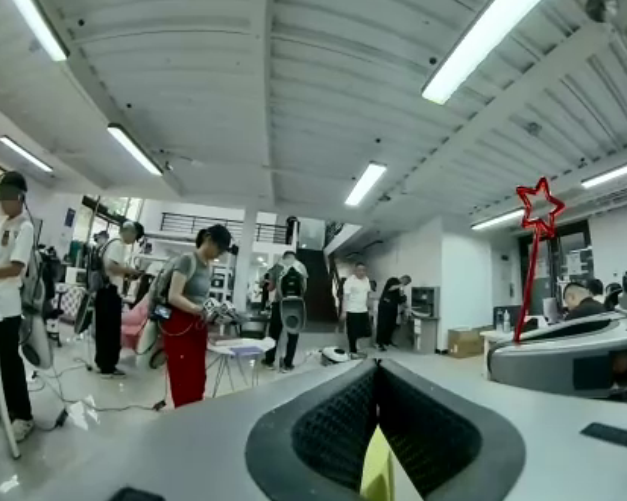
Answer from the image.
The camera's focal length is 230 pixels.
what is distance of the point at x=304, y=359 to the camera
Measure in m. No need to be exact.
approximately 3.9 m
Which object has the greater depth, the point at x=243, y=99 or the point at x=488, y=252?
the point at x=488, y=252
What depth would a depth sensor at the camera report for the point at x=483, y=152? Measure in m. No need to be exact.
approximately 2.4 m
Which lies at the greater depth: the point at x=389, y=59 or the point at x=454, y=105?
the point at x=454, y=105
